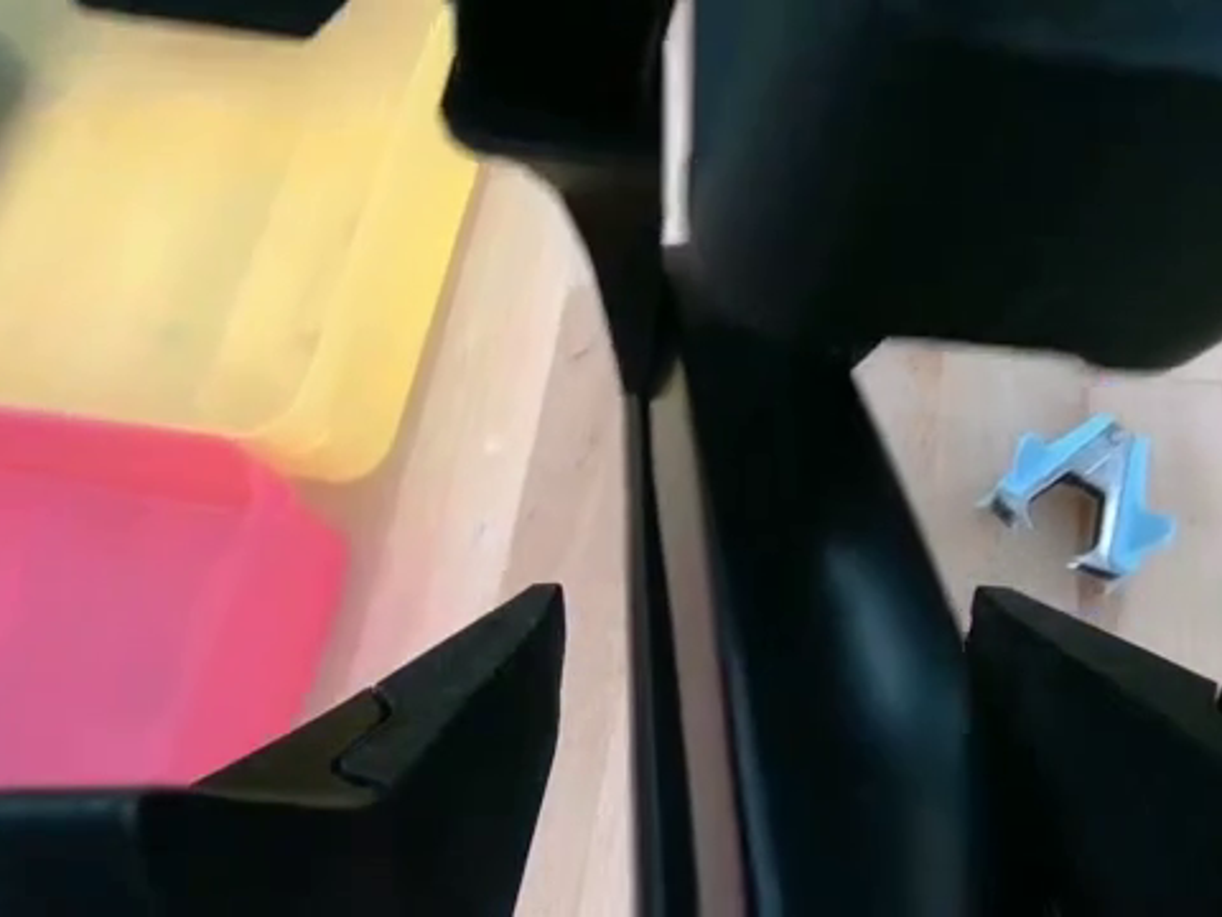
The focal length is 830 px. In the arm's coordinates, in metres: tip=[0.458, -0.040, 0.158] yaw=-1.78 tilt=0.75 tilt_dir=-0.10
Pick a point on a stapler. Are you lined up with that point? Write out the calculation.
Stapler: at (818, 638)
Where the gripper would land if lowered vertically: (759, 611)
Offset right in the picture ≈ 0.007 m
Offset up in the picture ≈ -0.008 m
Picture right, in the arm's axes = (cos(yaw), sin(yaw)) = (cos(-1.78), sin(-1.78)) = (-0.208, -0.978)
Picture up, in the arm's axes = (-sin(yaw), cos(yaw)) = (0.978, -0.208)
Move = offset right * picture right + offset up * picture up = 0.007 * (-0.208, -0.978) + (-0.008) * (0.978, -0.208) = (-0.009, -0.005) m
Goal = tip + move = (0.458, -0.040) + (-0.009, -0.005) = (0.449, -0.045) m
Distance to move = sqrt((-0.009)^2 + (-0.005)^2) = 0.010 m
Lined up (within 0.02 m)? 0.010 < 0.02, so yes
